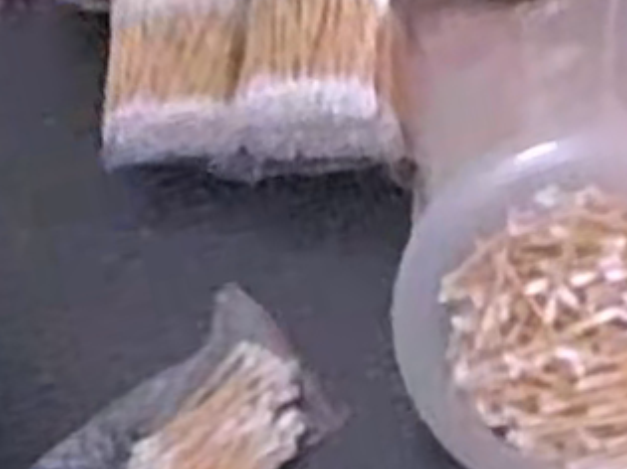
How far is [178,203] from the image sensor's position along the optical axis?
0.678m

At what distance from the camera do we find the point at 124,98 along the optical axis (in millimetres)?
644

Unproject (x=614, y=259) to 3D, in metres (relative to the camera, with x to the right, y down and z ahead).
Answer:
(0.122, 0.010, 0.560)

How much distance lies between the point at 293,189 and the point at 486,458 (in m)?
0.189

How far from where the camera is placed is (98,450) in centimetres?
58.3

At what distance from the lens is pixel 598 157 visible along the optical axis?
0.618 metres

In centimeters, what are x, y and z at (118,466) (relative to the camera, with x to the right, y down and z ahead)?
(-7.6, 9.3, 58.1)

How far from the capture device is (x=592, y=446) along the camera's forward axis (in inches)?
21.14

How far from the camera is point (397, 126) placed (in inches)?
25.27

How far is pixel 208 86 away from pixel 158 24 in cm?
4.1

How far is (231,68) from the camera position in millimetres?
642

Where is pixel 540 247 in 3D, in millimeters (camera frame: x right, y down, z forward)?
(94, 5, 581)

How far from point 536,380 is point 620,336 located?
0.038 metres

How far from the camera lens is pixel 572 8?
63.7 cm

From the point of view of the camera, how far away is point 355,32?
24.30 inches
